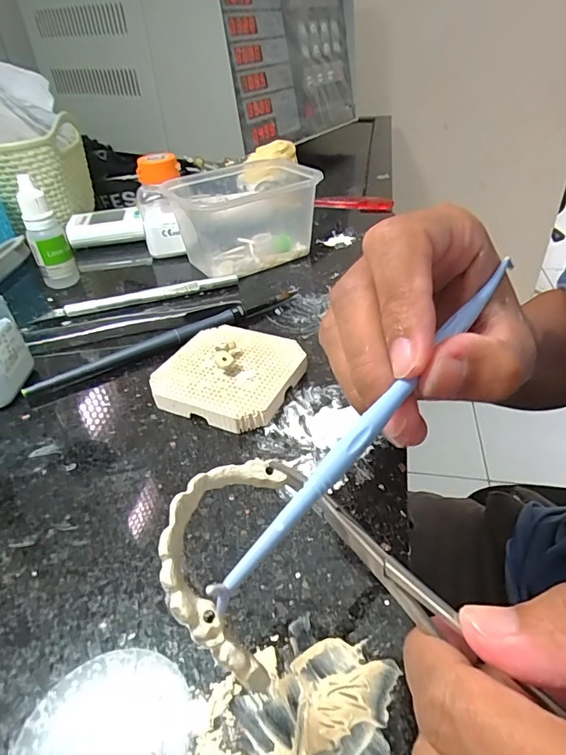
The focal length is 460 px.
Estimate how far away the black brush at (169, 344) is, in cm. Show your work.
Edge pixels: (22, 396), (296, 292)
Physical span parallel to the image plane: about 17.3 cm
Apparent span = sqrt((296 - 22)^2 + (396 - 292)^2) = 293 px
Depth = focal length * physical span / apparent span = 460 * 17.3 / 293 = 27.2 cm
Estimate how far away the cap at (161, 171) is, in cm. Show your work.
Edge pixels: (136, 169), (180, 169)
Physical span parallel to the image plane: about 3.3 cm
Apparent span = 180 - 136 = 44 px
Depth = focal length * physical span / apparent span = 460 * 3.3 / 44 = 34.5 cm
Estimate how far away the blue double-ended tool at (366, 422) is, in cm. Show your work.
Edge pixels: (511, 262), (215, 600)
Physical span parallel to the image plane: about 13.3 cm
Apparent span = sqrt((511 - 215)^2 + (600 - 262)^2) = 449 px
Depth = focal length * physical span / apparent span = 460 * 13.3 / 449 = 13.6 cm
